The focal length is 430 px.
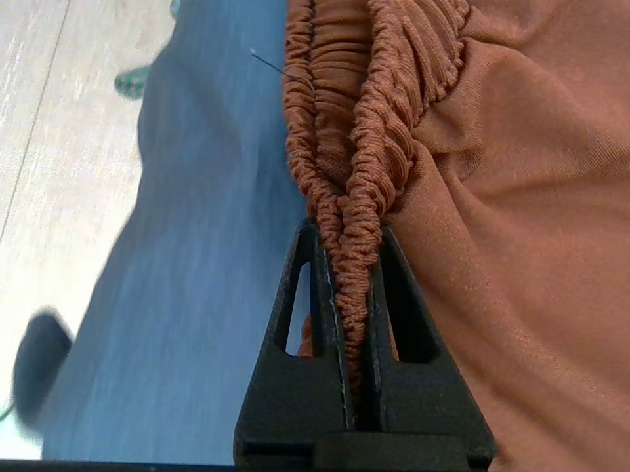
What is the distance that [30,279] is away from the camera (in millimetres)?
674

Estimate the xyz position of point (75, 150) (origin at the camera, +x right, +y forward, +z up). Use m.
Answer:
(-0.400, 0.699, 0.142)

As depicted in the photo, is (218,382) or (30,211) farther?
(30,211)

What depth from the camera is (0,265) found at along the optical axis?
2.178ft

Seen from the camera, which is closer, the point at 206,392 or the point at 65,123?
the point at 206,392

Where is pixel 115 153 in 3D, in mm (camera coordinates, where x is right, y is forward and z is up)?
(-339, 716, 141)

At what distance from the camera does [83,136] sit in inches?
27.66

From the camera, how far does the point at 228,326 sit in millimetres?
162

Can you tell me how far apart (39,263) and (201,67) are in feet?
2.146

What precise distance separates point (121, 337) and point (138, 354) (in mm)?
10

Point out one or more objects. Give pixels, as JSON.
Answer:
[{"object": "gathered waistband", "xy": [356, 130]}]

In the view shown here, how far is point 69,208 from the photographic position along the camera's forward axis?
694mm

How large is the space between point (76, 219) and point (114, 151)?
0.131m

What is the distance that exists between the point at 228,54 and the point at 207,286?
0.093 m

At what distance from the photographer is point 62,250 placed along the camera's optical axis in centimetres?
68.9

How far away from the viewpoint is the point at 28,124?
682 mm

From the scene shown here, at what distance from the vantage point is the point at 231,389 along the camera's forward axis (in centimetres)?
16.0
